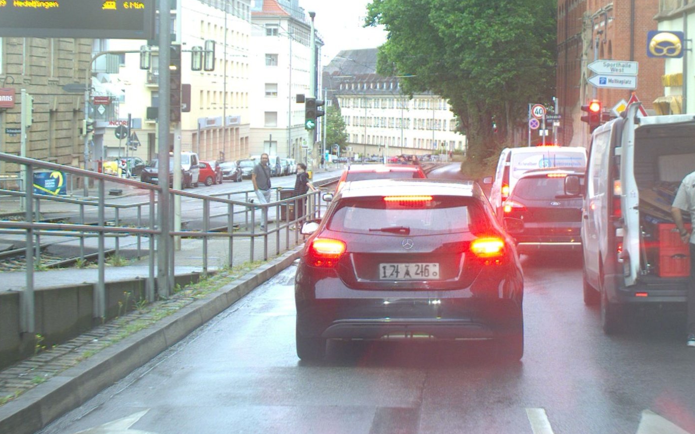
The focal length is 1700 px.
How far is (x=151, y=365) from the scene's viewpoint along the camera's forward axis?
42.7 feet

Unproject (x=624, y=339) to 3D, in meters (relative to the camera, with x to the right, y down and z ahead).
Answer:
(2.45, 1.08, 15.10)

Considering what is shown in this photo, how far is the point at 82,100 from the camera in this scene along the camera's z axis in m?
74.8

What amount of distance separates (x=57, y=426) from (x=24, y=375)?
131 cm

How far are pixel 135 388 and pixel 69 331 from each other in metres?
0.75

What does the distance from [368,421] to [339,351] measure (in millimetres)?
2144

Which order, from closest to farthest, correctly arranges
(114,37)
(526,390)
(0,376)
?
(0,376) < (526,390) < (114,37)

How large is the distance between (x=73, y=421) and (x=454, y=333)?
3192 mm

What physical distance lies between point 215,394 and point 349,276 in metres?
1.42

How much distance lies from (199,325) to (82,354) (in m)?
2.74

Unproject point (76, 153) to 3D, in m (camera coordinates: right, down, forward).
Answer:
(-11.77, -2.73, 73.70)

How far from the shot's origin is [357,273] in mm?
12614

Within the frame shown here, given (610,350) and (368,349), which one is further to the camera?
(610,350)

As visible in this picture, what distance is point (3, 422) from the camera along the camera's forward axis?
9.60 meters

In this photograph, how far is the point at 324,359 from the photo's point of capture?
12664mm

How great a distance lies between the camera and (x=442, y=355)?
1260 centimetres

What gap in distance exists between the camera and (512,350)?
1260 centimetres

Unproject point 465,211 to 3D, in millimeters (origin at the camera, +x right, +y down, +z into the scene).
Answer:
(870, -38, 12584)

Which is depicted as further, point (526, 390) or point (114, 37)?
point (114, 37)

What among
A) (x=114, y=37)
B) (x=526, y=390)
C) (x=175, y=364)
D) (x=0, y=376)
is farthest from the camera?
(x=114, y=37)

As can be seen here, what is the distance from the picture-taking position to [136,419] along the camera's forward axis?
432 inches

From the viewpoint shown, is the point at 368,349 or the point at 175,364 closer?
the point at 368,349

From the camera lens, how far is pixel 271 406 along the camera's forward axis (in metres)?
11.6
